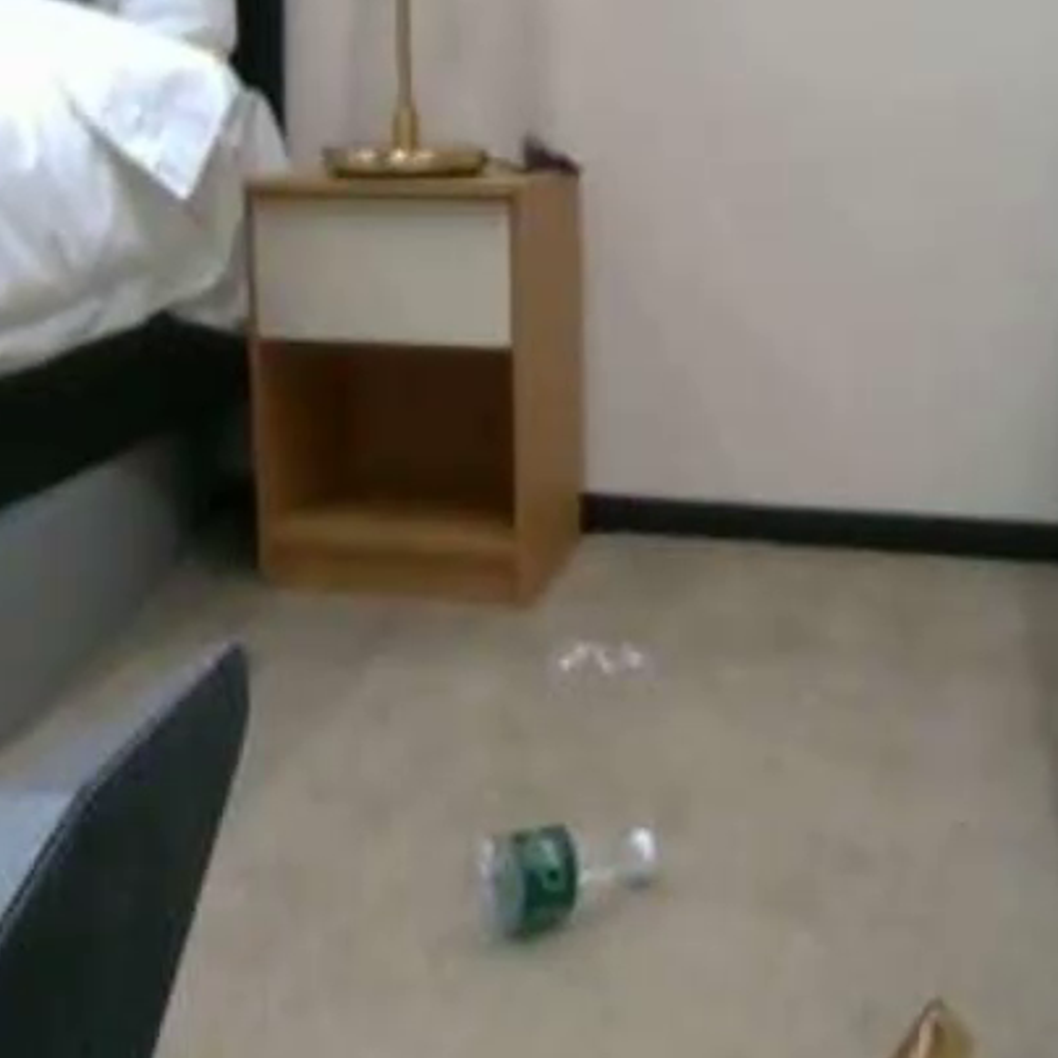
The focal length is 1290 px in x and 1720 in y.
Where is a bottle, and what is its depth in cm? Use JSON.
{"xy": [535, 875], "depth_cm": 108.4}
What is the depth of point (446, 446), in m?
2.055
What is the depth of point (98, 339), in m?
1.577
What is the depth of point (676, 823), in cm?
127.0
